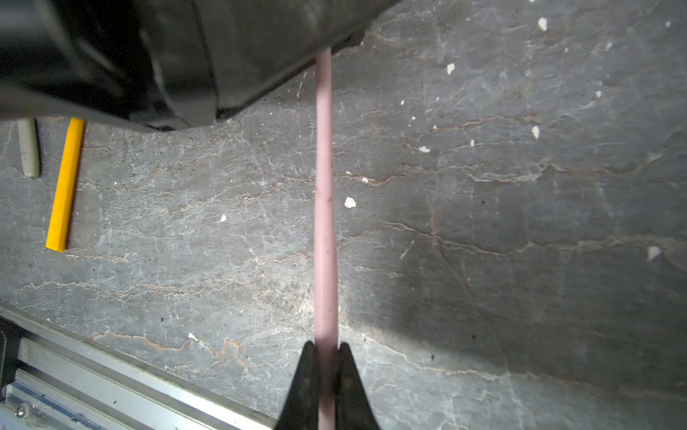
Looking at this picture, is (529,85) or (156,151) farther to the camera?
(156,151)

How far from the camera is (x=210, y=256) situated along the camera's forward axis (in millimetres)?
187

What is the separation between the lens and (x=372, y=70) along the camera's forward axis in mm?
159

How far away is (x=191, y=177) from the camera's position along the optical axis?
193 millimetres

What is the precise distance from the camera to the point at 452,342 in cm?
14.5

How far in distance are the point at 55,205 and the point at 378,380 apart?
305 mm

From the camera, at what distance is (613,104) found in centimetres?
12.8

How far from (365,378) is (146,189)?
8.67 inches

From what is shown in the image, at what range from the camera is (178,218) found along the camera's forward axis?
195mm

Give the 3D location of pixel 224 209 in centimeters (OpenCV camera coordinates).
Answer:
(-8.1, -0.5, 18.5)

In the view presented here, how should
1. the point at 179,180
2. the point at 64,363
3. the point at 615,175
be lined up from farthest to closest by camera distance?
the point at 64,363
the point at 179,180
the point at 615,175

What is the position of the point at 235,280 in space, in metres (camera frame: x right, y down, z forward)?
(-0.071, 0.045, 0.181)

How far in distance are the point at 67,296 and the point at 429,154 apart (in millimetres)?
335

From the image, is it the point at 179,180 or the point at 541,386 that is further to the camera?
the point at 179,180

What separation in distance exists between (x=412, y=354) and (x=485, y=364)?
1.60 inches

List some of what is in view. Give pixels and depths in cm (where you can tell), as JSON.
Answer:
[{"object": "pink toothbrush", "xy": [324, 223]}, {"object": "yellow stick", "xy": [64, 186], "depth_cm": 21.7}]

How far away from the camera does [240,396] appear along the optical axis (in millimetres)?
180

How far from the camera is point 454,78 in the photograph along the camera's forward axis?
14.6 centimetres
